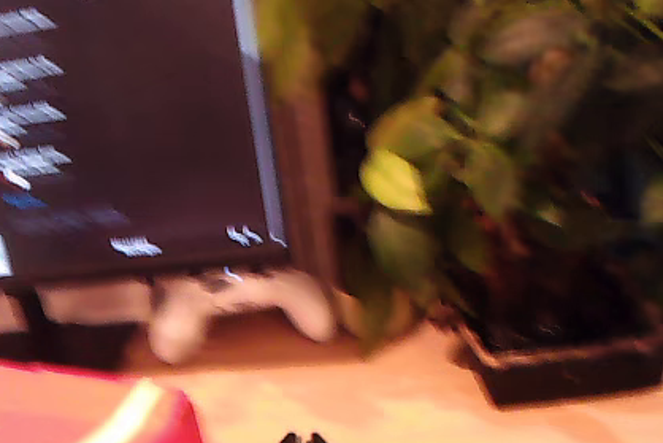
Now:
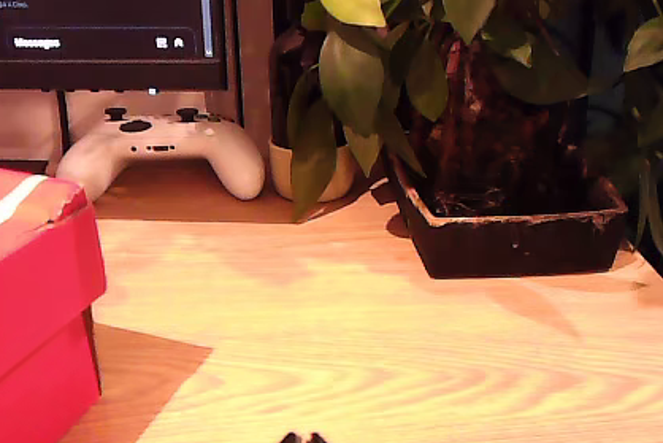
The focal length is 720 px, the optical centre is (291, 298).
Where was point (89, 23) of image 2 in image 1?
[174, 226]
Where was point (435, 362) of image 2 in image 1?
out of view
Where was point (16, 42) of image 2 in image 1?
[112, 242]
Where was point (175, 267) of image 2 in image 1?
[262, 418]
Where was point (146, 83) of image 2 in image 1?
[225, 267]
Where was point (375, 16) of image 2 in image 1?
[413, 201]
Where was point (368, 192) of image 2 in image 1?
[427, 321]
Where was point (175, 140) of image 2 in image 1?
[252, 295]
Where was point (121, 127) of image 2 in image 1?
[203, 287]
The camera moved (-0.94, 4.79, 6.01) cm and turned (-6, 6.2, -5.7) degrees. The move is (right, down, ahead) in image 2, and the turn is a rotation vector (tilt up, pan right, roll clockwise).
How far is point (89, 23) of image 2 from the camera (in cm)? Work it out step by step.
Same point in image 1: (174, 226)
Lens distortion: small
With the camera's turn undone = (174, 226) rotated by (6, -6.2, 5.7) degrees = (102, 130)
Shift in y = 130 - 23 = 107 px
Pixels from centre = 130 - 298 = -168 px
Depth = (focal length * move down - pixels from centre * move ahead) / shift = (720 * 4.79 - (-168) * 6.01) / 107 = (3448.8 - (-1009.68)) / 107 = 4458.48 / 107 = 41.7 cm
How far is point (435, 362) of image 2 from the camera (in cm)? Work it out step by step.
Same point in image 1: out of view, so can't triangulate
Depth by eye: about 37.8 cm
